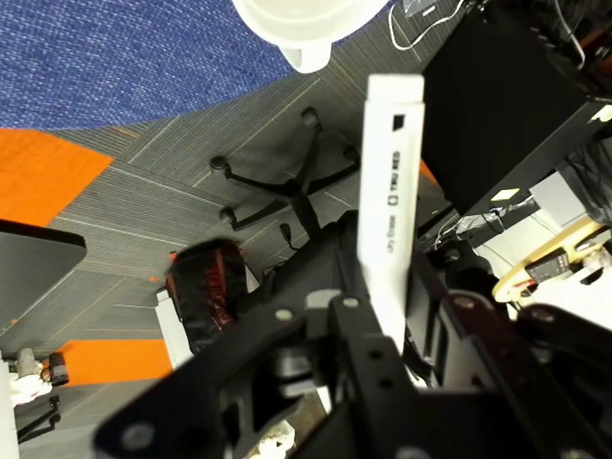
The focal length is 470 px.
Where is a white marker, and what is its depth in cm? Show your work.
Pixel: (395, 107)
Edges: (359, 209), (414, 214)
Size in the image = sqrt((414 - 359)**2 + (214 - 209)**2) = 55 px
True size ~ 1.8 cm
Depth = focal length * true size / size in the image = 470 * 1.8 / 55 = 15.4 cm
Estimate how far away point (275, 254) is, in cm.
259.8
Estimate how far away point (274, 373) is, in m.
0.120
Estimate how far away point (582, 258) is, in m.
1.860
